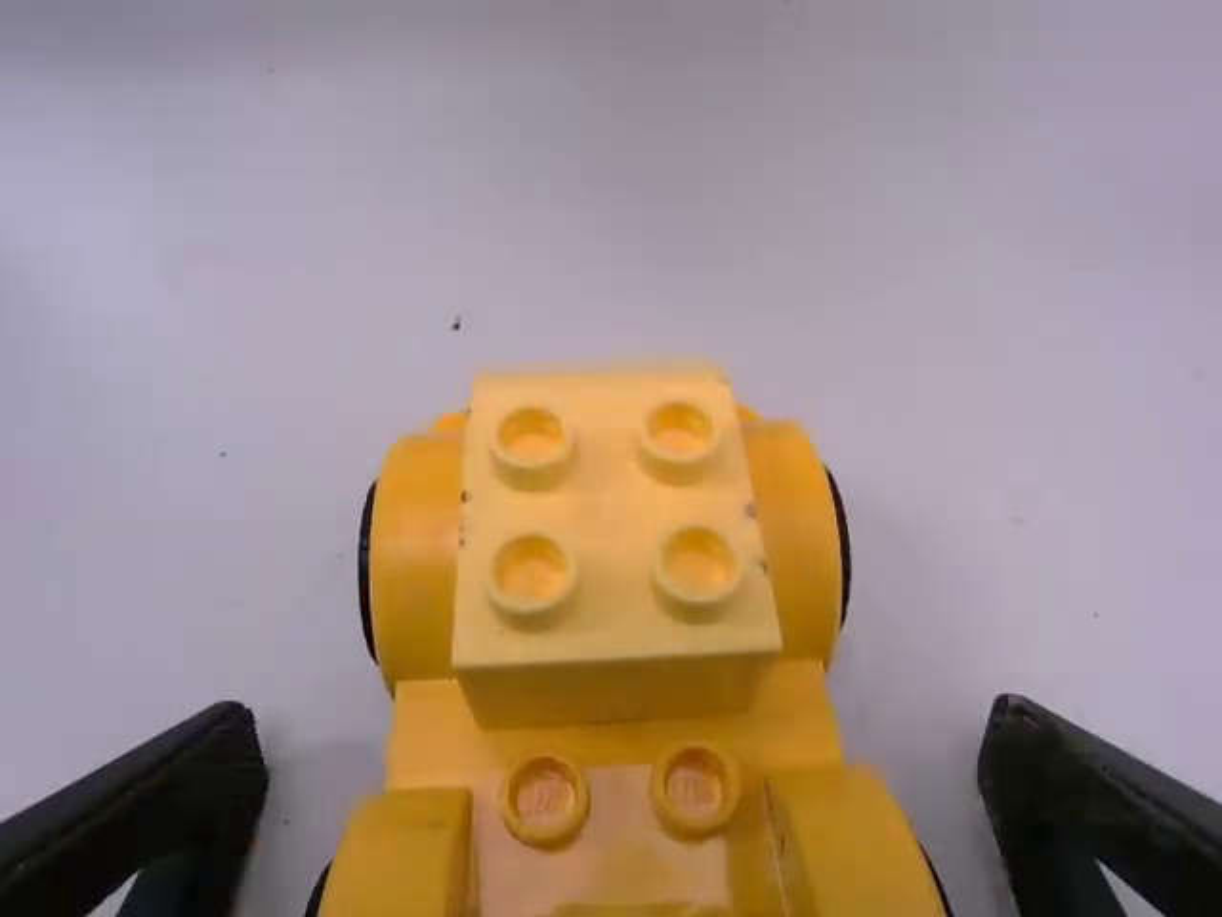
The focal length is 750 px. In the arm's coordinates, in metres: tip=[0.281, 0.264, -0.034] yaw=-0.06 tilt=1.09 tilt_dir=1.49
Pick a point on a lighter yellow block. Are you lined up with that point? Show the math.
Lighter yellow block: pixel (611, 476)
Where the gripper would land if lowered straight down: (618, 742)
Gap right in the picture: about -0.001 m
Gap up in the picture: about 0.018 m
Picture right, in the arm's axes = (cos(yaw), sin(yaw)) = (cos(-0.06), sin(-0.06)) = (0.998, -0.060)
Picture up, in the arm's axes = (-sin(yaw), cos(yaw)) = (0.060, 0.998)
Move = gap right * picture right + gap up * picture up = -0.001 * (0.998, -0.060) + 0.018 * (0.060, 0.998) = (0.000, 0.018) m
Target = tip + move = (0.281, 0.264) + (0.000, 0.018) = (0.281, 0.282) m
Length of the move = sqrt(0.000^2 + 0.018^2) = 0.018 m
Lined up (within 0.02 m)? 0.018 < 0.02, so yes
